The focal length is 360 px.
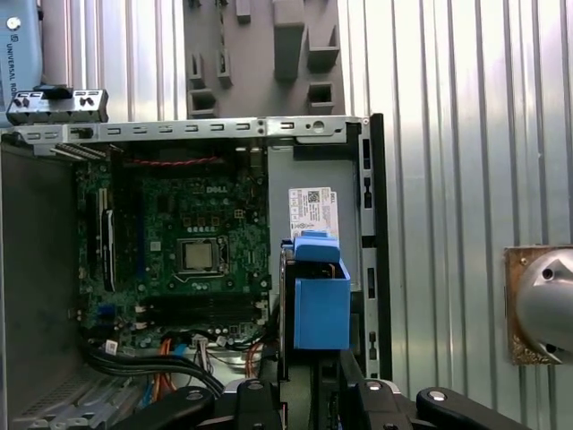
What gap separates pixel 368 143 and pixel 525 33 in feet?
1.200

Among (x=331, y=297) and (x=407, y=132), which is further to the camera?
(x=407, y=132)

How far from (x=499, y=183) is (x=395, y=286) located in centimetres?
20.0

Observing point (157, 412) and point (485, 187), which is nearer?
point (157, 412)

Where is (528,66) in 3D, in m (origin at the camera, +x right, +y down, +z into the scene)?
(0.334, -0.210, 0.483)

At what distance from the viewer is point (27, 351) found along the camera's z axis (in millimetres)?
351

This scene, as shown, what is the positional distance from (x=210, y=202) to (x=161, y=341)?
18.0 cm

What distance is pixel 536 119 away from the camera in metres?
0.481

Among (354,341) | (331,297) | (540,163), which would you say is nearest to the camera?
(331,297)

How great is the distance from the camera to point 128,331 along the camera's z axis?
44.8 centimetres

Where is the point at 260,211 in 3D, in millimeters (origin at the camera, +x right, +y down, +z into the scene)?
(-34, -10, 456)

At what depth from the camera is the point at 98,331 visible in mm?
438

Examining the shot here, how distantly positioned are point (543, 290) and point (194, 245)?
0.435 meters

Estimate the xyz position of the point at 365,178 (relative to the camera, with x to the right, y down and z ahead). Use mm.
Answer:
(68, -35, 306)

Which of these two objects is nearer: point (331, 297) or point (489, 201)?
point (331, 297)

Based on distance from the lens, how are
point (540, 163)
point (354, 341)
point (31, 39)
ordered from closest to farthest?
point (354, 341)
point (31, 39)
point (540, 163)

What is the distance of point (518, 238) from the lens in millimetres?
478

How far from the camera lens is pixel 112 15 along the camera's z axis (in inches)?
18.59

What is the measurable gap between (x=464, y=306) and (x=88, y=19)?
640mm

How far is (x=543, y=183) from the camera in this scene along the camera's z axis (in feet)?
1.575

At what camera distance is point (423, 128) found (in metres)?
0.479

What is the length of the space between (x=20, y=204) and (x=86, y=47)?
254 millimetres

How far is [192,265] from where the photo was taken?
44.8 centimetres
